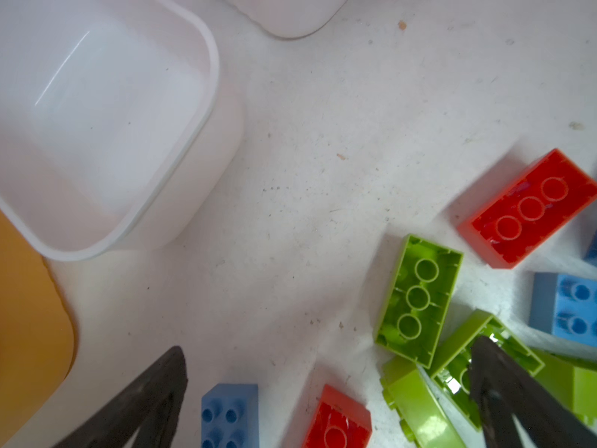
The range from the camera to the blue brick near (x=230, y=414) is 16 centimetres.
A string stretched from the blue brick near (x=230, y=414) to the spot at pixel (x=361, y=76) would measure 24 centimetres.
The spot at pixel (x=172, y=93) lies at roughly 23 centimetres from the camera.
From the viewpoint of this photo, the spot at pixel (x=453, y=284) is 14 centimetres away.
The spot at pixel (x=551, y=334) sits 13 centimetres from the camera.
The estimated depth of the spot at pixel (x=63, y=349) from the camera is 20 centimetres.
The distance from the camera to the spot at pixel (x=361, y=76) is 19 centimetres.
